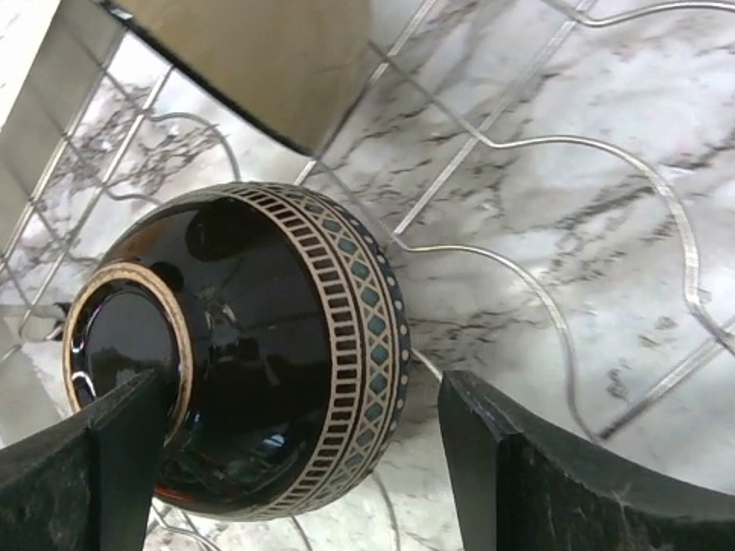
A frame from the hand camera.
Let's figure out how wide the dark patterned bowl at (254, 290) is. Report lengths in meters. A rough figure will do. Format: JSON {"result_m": 0.09}
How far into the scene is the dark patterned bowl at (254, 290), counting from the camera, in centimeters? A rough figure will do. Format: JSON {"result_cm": 15}
